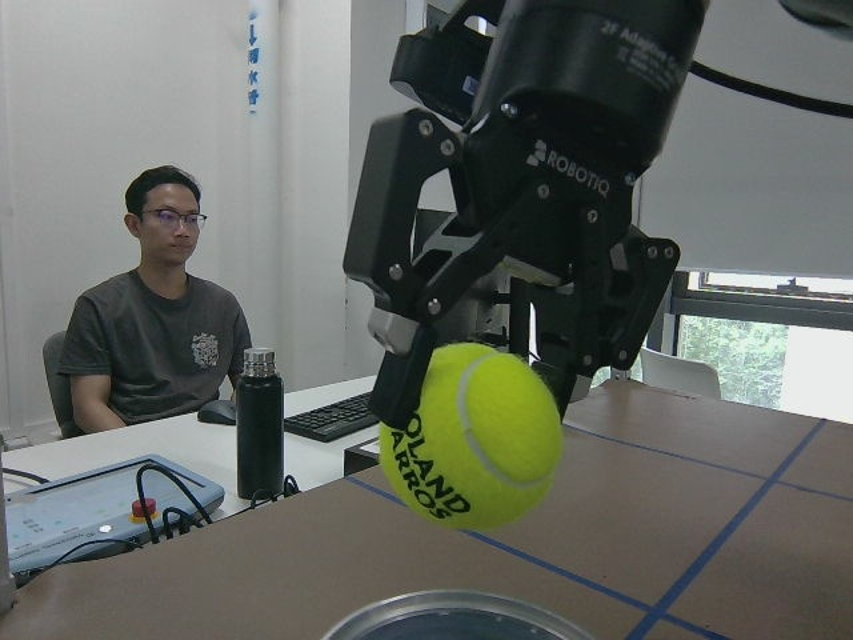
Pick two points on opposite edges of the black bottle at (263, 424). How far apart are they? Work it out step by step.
Physical span ~ 6.7 cm
Endpoints: (236, 424), (281, 424)
Span in pixels = 281 - 236 = 45 px
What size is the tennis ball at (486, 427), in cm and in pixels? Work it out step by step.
Physical span ~ 6.1 cm
Endpoints: (423, 515), (529, 368)
Span in pixels = sqrt((529 - 423)**2 + (515 - 368)**2) = 181 px
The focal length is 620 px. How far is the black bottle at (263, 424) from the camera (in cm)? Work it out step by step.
Distance from the camera = focal length * physical span / span in pixels = 620 * 6.7 / 45 = 92.3 cm
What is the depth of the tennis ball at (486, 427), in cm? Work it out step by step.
Distance from the camera = focal length * physical span / span in pixels = 620 * 6.1 / 181 = 20.9 cm
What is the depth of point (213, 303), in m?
1.738
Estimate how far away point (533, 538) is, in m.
0.639
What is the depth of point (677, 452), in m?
0.904
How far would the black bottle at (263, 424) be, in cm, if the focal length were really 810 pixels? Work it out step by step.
Distance from the camera = focal length * physical span / span in pixels = 810 * 6.7 / 45 = 120.6 cm
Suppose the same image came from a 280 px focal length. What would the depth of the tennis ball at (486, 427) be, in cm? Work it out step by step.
Distance from the camera = focal length * physical span / span in pixels = 280 * 6.1 / 181 = 9.4 cm
